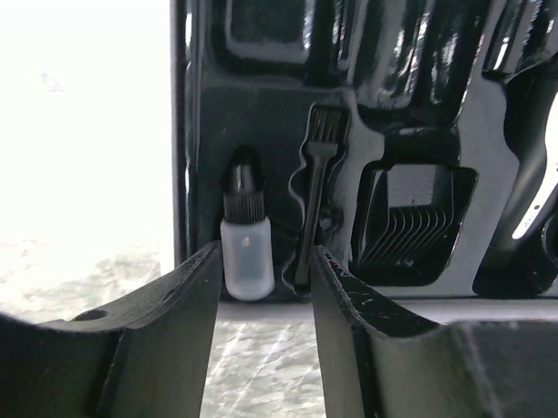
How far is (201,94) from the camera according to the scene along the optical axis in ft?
0.402

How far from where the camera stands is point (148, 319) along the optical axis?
73 millimetres

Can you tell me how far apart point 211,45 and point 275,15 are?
25mm

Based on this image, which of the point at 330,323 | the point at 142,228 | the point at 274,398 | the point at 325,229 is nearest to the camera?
the point at 330,323

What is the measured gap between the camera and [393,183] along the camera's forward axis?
0.491ft

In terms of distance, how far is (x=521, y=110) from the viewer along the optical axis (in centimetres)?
14.5

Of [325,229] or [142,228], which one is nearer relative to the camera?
[325,229]

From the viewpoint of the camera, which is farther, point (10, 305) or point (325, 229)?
point (10, 305)

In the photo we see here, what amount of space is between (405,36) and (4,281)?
247mm

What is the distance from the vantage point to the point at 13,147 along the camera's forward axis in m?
0.177

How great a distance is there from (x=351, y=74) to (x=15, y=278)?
21.7 cm

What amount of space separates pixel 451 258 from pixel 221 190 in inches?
4.45

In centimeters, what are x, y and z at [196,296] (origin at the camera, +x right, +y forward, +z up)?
(-2.4, 10.5, -2.6)

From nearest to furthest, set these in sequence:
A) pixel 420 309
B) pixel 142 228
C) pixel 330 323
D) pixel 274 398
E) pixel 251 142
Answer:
pixel 330 323, pixel 251 142, pixel 420 309, pixel 142 228, pixel 274 398

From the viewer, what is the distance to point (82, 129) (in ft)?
0.580

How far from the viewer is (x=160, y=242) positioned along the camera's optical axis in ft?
0.680

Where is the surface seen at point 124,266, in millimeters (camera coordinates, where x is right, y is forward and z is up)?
(-92, 211, -34)

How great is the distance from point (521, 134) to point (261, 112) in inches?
4.32

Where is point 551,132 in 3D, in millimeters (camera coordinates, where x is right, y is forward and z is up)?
(116, 150, 33)

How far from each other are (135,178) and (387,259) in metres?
0.135

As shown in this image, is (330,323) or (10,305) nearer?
(330,323)

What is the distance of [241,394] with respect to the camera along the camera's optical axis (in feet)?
0.879

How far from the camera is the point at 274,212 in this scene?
0.149 meters
